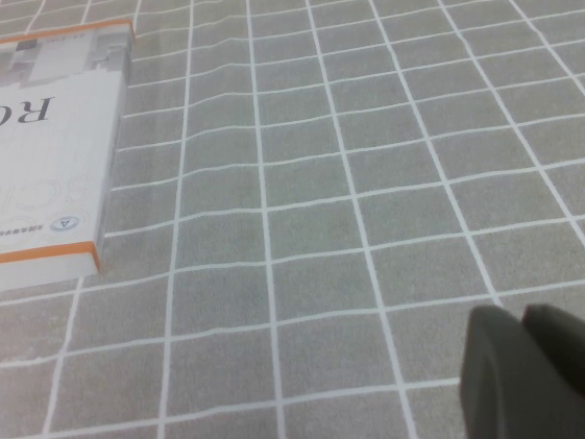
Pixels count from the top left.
The distance between the camera and the spot at (122, 366) comes out to 0.263 metres.
The segment joining the spot at (341, 96) and the spot at (516, 167) has a length of 0.118 metres.
From where the picture was taken, the spot at (464, 150) is about 0.330 metres away.
The spot at (516, 167) has a depth from the camera of 0.314 metres.
Measured from the camera, the spot at (375, 28) is 0.438 metres away.
Straight-line distance, the spot at (47, 94) to the spot at (375, 28): 0.223 metres.
